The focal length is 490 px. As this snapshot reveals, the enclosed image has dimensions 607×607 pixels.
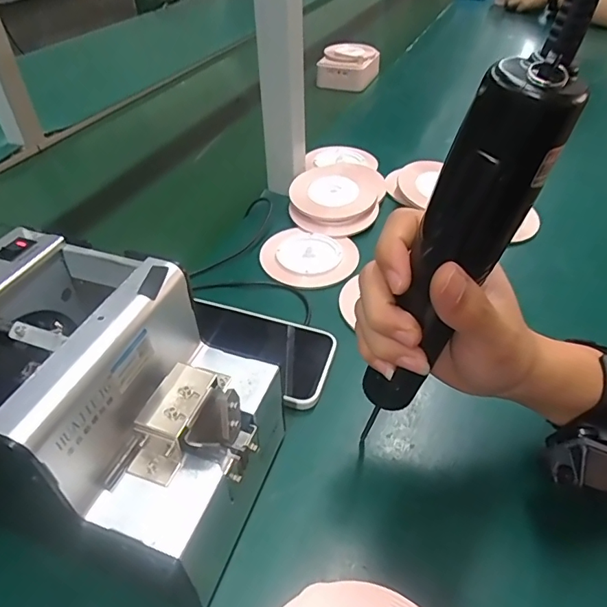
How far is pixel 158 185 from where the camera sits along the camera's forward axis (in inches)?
29.54

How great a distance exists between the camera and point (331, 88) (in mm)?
898

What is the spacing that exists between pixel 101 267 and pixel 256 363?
0.112 meters

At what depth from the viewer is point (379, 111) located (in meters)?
0.945

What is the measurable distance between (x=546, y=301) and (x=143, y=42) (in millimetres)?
1311

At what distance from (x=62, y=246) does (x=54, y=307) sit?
0.040 meters

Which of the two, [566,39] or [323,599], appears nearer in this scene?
[566,39]

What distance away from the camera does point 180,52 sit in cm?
144.2

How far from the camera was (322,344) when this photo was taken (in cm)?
41.5

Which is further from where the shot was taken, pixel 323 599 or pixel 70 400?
pixel 323 599

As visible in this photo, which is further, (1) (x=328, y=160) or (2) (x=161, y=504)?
(1) (x=328, y=160)

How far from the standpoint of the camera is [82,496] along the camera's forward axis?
0.245 metres

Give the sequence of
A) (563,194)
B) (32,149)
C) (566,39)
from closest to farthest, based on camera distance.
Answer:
(566,39) → (563,194) → (32,149)

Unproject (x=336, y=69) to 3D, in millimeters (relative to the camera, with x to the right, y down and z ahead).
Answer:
(60, -419, 870)

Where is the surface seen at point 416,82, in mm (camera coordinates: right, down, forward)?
(238, -465, 1027)

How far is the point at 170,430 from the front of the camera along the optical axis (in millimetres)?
250

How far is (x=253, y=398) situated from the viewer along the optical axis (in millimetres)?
291

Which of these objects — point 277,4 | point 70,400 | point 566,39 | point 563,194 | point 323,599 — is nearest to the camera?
point 566,39

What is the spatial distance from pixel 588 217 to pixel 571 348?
0.351 metres

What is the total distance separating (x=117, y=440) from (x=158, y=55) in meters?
1.402

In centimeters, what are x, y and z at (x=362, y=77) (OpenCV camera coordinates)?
(10.6, -40.8, 87.8)

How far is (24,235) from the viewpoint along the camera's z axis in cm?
29.9

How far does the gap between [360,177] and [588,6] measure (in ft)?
1.390
